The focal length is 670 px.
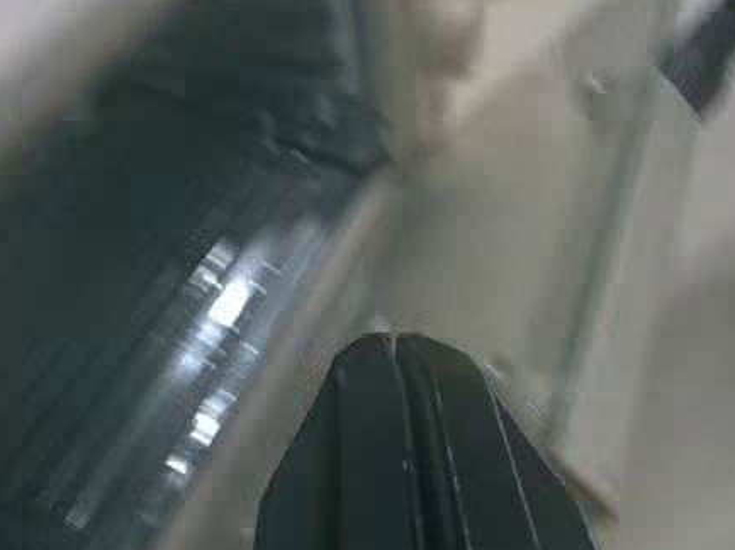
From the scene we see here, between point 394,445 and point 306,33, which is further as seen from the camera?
point 306,33

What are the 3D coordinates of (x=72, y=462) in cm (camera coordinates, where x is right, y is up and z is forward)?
(-11.0, -7.0, 24.1)

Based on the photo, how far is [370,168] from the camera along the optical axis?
34.0 cm

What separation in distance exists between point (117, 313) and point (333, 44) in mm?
156

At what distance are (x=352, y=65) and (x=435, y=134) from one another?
2.25 inches

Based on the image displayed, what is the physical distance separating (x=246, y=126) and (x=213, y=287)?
0.366 ft

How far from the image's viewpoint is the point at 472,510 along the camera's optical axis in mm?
61

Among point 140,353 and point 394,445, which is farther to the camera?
point 140,353

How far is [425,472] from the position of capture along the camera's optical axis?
6.5 cm

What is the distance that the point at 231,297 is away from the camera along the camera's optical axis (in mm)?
294

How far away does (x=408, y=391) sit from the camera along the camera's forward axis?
7.4cm

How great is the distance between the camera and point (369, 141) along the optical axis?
341 mm

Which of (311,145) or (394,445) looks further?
(311,145)

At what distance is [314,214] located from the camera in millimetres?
324

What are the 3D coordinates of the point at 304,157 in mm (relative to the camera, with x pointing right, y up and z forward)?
(-33, 61, 350)

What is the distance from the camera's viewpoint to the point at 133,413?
0.256m

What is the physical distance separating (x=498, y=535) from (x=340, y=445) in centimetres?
1.7

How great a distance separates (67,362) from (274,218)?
0.115 meters

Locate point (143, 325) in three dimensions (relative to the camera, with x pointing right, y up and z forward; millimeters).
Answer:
(-97, -22, 287)

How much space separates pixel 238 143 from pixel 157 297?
10.5 cm

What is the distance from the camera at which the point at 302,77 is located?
0.338 meters
